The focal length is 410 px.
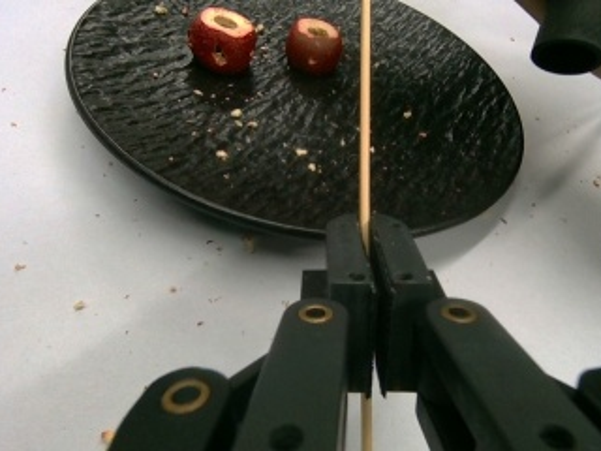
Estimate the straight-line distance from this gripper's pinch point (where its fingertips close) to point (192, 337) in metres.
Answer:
0.057

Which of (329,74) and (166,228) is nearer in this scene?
(166,228)

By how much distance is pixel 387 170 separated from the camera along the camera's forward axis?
0.567ft

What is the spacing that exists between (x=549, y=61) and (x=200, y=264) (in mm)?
147

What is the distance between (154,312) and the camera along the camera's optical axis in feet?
0.424

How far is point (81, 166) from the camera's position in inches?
6.32

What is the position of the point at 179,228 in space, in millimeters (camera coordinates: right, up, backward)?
(-44, -1, -151)

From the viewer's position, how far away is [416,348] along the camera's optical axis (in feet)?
0.245

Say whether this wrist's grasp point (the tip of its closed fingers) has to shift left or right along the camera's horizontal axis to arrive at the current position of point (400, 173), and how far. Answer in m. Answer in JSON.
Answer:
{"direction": "right", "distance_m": 0.027}

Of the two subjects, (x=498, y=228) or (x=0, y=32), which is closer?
(x=498, y=228)

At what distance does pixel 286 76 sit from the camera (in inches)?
8.16

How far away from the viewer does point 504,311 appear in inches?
5.96

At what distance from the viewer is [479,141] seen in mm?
187

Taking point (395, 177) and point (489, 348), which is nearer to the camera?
point (489, 348)

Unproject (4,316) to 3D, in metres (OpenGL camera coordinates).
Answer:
(-0.085, -0.026, -0.122)

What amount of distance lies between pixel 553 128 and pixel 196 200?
22.3cm

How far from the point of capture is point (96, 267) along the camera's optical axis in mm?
136

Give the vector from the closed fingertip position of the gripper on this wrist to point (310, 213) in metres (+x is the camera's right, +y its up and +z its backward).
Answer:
(-0.012, 0.012, -0.026)

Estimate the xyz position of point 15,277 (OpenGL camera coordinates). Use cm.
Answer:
(-8.8, -1.6, -12.9)

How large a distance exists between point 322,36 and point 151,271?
14.1 cm

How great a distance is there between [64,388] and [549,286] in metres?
0.175

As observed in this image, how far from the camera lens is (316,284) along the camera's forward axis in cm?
8.7

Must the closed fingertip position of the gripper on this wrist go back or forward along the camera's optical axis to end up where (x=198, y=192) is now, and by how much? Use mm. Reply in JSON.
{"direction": "forward", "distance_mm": 20}

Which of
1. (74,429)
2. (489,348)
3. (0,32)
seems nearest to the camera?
(489,348)

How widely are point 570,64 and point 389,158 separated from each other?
0.075 meters

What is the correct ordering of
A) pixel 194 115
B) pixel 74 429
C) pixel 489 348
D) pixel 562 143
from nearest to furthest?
1. pixel 489 348
2. pixel 74 429
3. pixel 194 115
4. pixel 562 143

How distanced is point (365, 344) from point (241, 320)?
0.207ft
